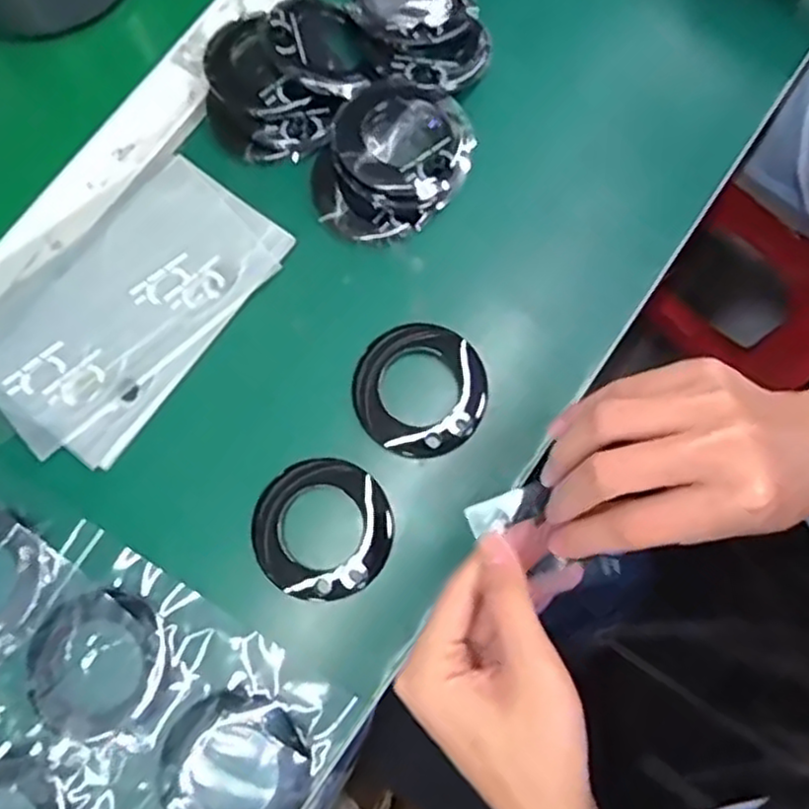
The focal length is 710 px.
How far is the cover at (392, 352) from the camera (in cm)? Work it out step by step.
Edge pixels: (351, 390), (488, 390)
Actual size ~ 8.0 cm
Size in pixels = 488 - 351 = 137 px
Depth = focal length * actual size / size in pixels = 710 * 8.0 / 137 = 41.5 cm
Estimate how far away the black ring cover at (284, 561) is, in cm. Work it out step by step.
Edge pixels: (251, 529), (394, 529)
Actual size ~ 8.0 cm
Size in pixels = 394 - 251 = 143 px
Depth = focal length * actual size / size in pixels = 710 * 8.0 / 143 = 39.7 cm
